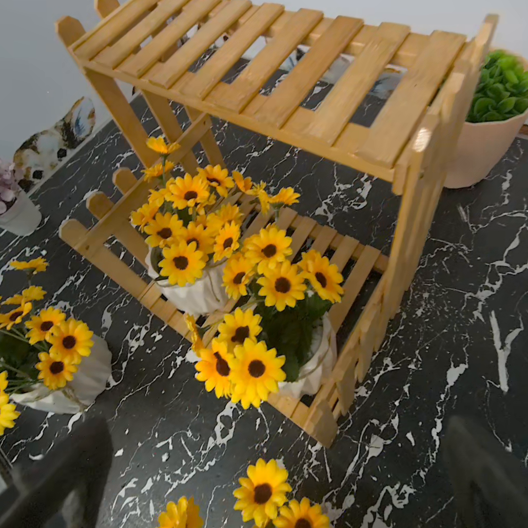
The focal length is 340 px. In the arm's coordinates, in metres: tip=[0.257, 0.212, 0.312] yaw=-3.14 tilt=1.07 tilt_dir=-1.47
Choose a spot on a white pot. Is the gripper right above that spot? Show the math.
White pot: pixel (89, 382)
Spot straight below the gripper: (334, 473)
Gap right in the image ~ -0.274 m
Gap up in the image ~ 0.082 m
Image right, in the arm's axes = (cos(yaw), sin(yaw)) = (cos(-3.14), sin(-3.14)) = (-1.000, -0.002)
Image up, in the arm's axes = (-sin(yaw), cos(yaw)) = (0.002, -1.000)
Move = gap right * image right + gap up * image up = -0.274 * (-1.000, -0.002) + 0.082 * (0.002, -1.000) = (0.274, -0.081) m
Goal = tip + move = (0.257, 0.212) + (0.274, -0.081) = (0.531, 0.131) m
Distance to move = sqrt(0.274**2 + (-0.081)**2) = 0.286 m
Lined up (within 0.02 m)? 0.286 >= 0.02, so no
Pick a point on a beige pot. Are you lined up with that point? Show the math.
Beige pot: pixel (485, 140)
Spot straight below the gripper: (334, 473)
Gap right in the image ~ 0.199 m
Gap up in the image ~ 0.294 m
Image right, in the arm's axes = (cos(yaw), sin(yaw)) = (cos(-3.14), sin(-3.14)) = (-1.000, -0.002)
Image up, in the arm's axes = (-sin(yaw), cos(yaw)) = (0.002, -1.000)
Move = gap right * image right + gap up * image up = 0.199 * (-1.000, -0.002) + 0.294 * (0.002, -1.000) = (-0.198, -0.294) m
Goal = tip + move = (0.257, 0.212) + (-0.198, -0.294) = (0.059, -0.082) m
Distance to move = sqrt((-0.198)**2 + (-0.294)**2) = 0.354 m
Lined up (within 0.02 m)? 0.354 >= 0.02, so no
